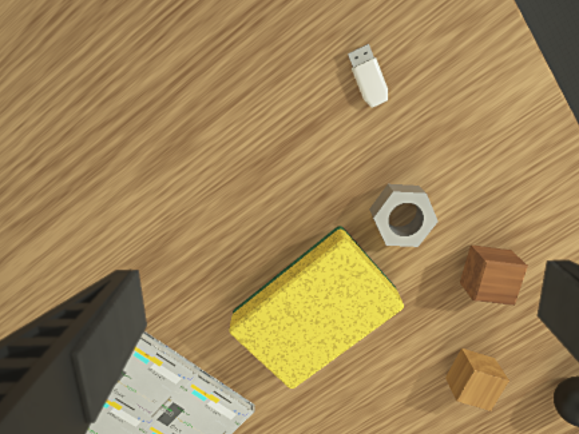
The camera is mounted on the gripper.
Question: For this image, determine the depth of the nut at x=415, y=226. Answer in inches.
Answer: Looks like 14 inches.

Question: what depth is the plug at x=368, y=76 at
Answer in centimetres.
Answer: Roughly 32 centimetres.

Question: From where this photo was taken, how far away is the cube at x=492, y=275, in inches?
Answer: 13 inches, roughly.

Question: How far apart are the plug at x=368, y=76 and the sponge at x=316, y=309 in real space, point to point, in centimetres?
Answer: Best guess: 16 centimetres.

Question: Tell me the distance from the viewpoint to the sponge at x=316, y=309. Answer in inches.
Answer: I'd estimate 14 inches.

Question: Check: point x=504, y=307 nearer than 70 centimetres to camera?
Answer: Yep.

